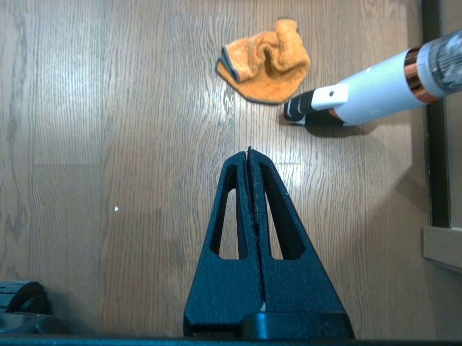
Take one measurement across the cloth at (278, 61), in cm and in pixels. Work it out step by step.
Actual size: about 15.0 cm
Edges: (231, 85), (305, 48)
Apparent size = sqrt((305 - 231)^2 + (85 - 48)^2) = 83 px
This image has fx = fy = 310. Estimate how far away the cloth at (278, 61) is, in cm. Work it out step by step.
Depth = focal length * actual size / apparent size = 310 * 15.0 / 83 = 56.0 cm
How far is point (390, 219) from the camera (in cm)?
59.1
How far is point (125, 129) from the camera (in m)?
0.591
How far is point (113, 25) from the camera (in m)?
0.608
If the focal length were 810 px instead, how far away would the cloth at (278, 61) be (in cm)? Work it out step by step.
Depth = focal length * actual size / apparent size = 810 * 15.0 / 83 = 146.4 cm
